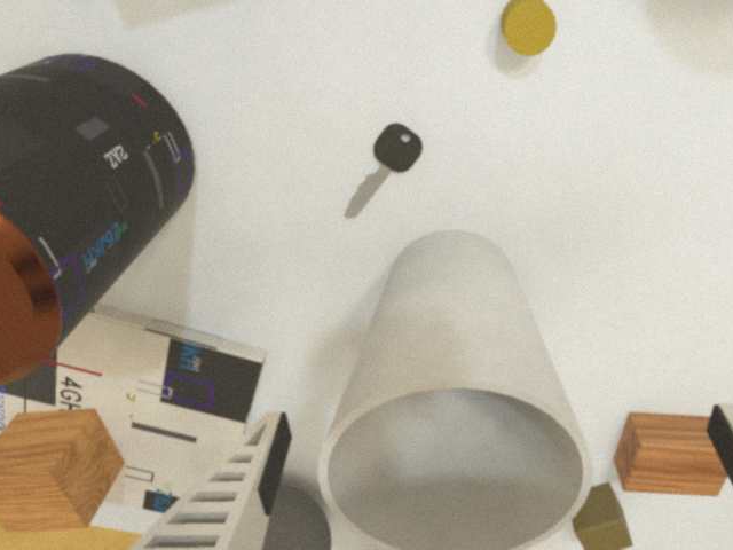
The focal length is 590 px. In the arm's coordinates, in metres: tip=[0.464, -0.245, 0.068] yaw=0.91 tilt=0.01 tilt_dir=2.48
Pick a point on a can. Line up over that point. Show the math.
Can: pixel (55, 203)
Going straight down, the gripper lands at: (475, 197)
Gap right in the picture: about -0.119 m
Gap up in the picture: about 0.043 m
Picture right, in the arm's axes = (cos(yaw), sin(yaw)) = (cos(0.91), sin(0.91)) = (0.614, 0.790)
Picture up, in the arm's axes = (-sin(yaw), cos(yaw)) = (-0.790, 0.614)
Move = gap right * picture right + gap up * picture up = -0.119 * (0.614, 0.790) + 0.043 * (-0.790, 0.614) = (-0.107, -0.068) m
New position = tip + move = (0.464, -0.245) + (-0.107, -0.068) = (0.357, -0.313) m
Length of the move = sqrt((-0.107)^2 + (-0.068)^2) = 0.127 m
Lined up before moving (within 0.02 m)? 0.127 >= 0.02, so no
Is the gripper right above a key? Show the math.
Key: pixel (389, 160)
Going straight down, the gripper lands at: (475, 197)
Gap right in the picture: about -0.037 m
Gap up in the picture: about 0.020 m
Picture right, in the arm's axes = (cos(yaw), sin(yaw)) = (cos(0.91), sin(0.91)) = (0.614, 0.790)
Picture up, in the arm's axes = (-sin(yaw), cos(yaw)) = (-0.790, 0.614)
Move = gap right * picture right + gap up * picture up = -0.037 * (0.614, 0.790) + 0.020 * (-0.790, 0.614) = (-0.039, -0.017) m
New position = tip + move = (0.464, -0.245) + (-0.039, -0.017) = (0.425, -0.262) m
Length of the move = sqrt((-0.039)^2 + (-0.017)^2) = 0.043 m
Lined up (within 0.02 m)? 0.043 >= 0.02, so no
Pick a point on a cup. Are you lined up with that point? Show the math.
Cup: pixel (454, 438)
Going straight down, the gripper lands at: (475, 197)
Gap right in the picture: about -0.013 m
Gap up in the picture: about -0.080 m
Picture right, in the arm's axes = (cos(yaw), sin(yaw)) = (cos(0.91), sin(0.91)) = (0.614, 0.790)
Picture up, in the arm's axes = (-sin(yaw), cos(yaw)) = (-0.790, 0.614)
Move = gap right * picture right + gap up * picture up = -0.013 * (0.614, 0.790) + (-0.080) * (-0.790, 0.614) = (0.055, -0.059) m
New position = tip + move = (0.464, -0.245) + (0.055, -0.059) = (0.519, -0.304) m
Length of the move = sqrt(0.055^2 + (-0.059)^2) = 0.081 m
Lined up (within 0.02 m)? 0.081 >= 0.02, so no
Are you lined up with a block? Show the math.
Block: pixel (668, 456)
Going straight down, the gripper lands at: (475, 197)
Gap right in the picture: about 0.099 m
Gap up in the picture: about -0.140 m
Picture right, in the arm's axes = (cos(yaw), sin(yaw)) = (cos(0.91), sin(0.91)) = (0.614, 0.790)
Picture up, in the arm's axes = (-sin(yaw), cos(yaw)) = (-0.790, 0.614)
Move = gap right * picture right + gap up * picture up = 0.099 * (0.614, 0.790) + (-0.140) * (-0.790, 0.614) = (0.171, -0.008) m
New position = tip + move = (0.464, -0.245) + (0.171, -0.008) = (0.635, -0.253) m
Length of the move = sqrt(0.171^2 + (-0.008)^2) = 0.171 m
Lined up (within 0.02 m)? 0.171 >= 0.02, so no
